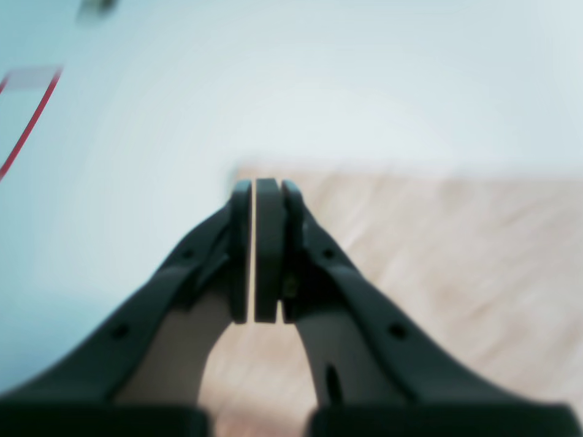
> In three-dimensional space, how far apart are the surface at (492, 100) and the surface at (451, 51)?
~75 mm
> Is the surface at (545, 30) in front of the surface at (103, 247), as seen from the camera? Answer yes or no.
no
> Out of the surface at (492, 100) and the surface at (209, 270), which one is the farther away?
the surface at (492, 100)
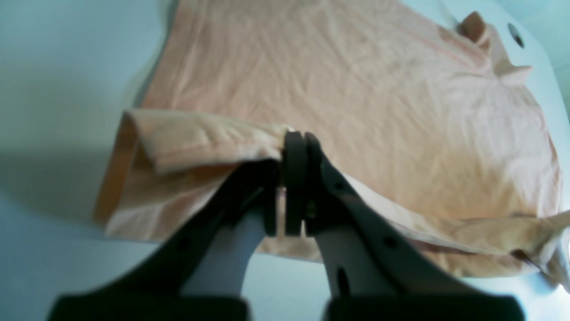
> In three-dimensional space, how far apart are the surface at (333, 271) and the surface at (460, 305)?
~53 mm
> Is the surface at (407, 92) in front of the surface at (331, 109), as seen from the camera? Answer yes or no.
no
> Out of the surface at (103, 65) and the surface at (333, 271), which one is the farther away?
the surface at (103, 65)
